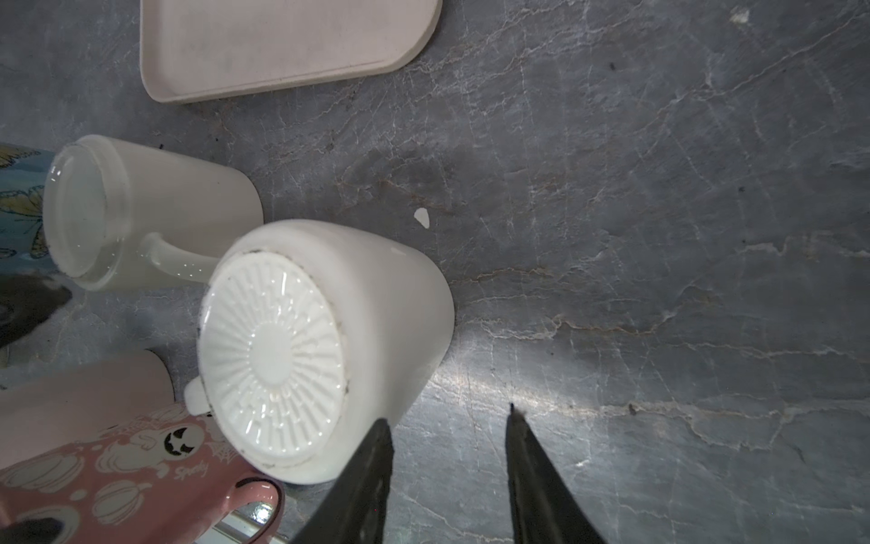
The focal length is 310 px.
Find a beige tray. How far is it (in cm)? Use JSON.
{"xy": [215, 48], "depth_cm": 23.7}
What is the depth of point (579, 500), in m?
0.15
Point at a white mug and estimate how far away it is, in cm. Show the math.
Location: (146, 212)
Opposite edges: (134, 288), (166, 151)
Span in the image = sqrt((166 - 134)^2 + (288 - 151)^2) = 141 px
Real span: about 7.8 cm
Depth = focal length * real span / span in the image = 310 * 7.8 / 141 = 17.1 cm
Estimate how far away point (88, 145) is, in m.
0.16
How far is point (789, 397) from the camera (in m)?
0.12
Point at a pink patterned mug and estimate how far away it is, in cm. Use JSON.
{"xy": [143, 484], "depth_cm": 17.2}
